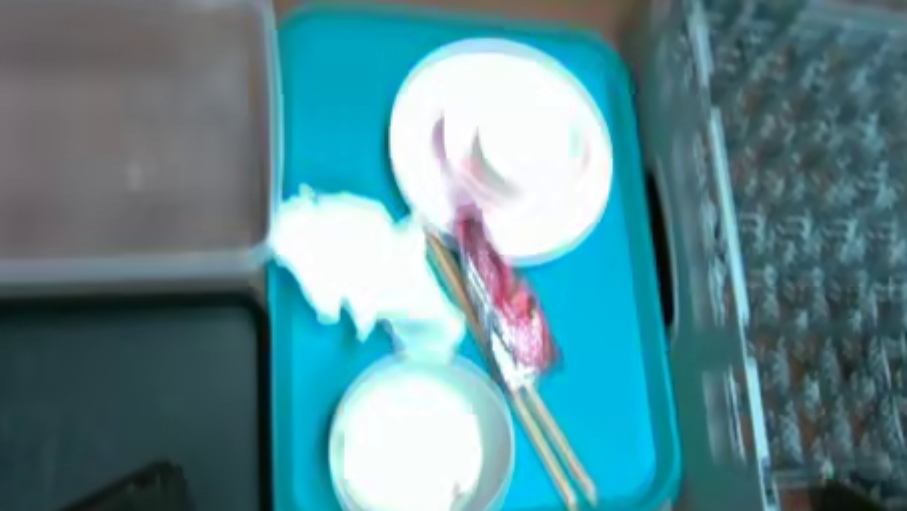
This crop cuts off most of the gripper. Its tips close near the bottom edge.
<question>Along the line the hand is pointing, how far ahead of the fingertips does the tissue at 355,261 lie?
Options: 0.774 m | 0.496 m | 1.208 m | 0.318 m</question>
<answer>0.318 m</answer>
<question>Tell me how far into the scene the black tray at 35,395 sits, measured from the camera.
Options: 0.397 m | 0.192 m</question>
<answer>0.397 m</answer>
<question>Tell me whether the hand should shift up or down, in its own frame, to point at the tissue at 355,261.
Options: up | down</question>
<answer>down</answer>
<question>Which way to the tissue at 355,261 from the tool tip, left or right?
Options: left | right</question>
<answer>left</answer>
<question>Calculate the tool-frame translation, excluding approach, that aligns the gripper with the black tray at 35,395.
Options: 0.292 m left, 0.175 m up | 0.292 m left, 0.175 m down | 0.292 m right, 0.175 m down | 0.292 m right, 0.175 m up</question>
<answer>0.292 m left, 0.175 m down</answer>
